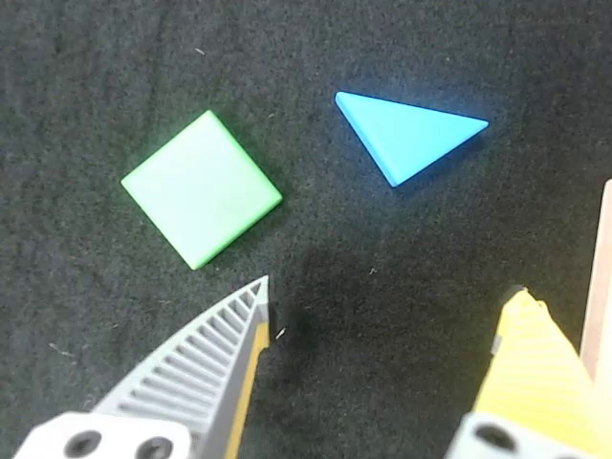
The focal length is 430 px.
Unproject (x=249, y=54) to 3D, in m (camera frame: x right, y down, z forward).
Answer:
(-0.015, -0.055, 0.142)

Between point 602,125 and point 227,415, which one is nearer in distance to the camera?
point 227,415

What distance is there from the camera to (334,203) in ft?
0.465

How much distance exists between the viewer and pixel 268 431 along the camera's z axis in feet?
0.460

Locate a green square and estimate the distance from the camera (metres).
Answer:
[202, 187], 0.131 metres

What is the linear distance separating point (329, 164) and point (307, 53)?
37mm

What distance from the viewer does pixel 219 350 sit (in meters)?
0.097

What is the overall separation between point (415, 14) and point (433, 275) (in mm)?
85

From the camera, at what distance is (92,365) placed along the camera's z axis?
14.0 cm

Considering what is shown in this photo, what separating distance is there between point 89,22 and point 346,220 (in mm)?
106

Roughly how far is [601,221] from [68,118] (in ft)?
0.574

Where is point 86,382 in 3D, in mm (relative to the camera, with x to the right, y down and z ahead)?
(-67, 51, 140)

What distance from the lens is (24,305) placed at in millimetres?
140

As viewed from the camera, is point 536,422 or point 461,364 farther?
point 461,364

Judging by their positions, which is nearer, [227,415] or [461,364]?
[227,415]

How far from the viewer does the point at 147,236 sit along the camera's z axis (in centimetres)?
14.1

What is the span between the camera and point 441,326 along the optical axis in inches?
5.56

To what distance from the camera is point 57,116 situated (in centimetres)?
14.1
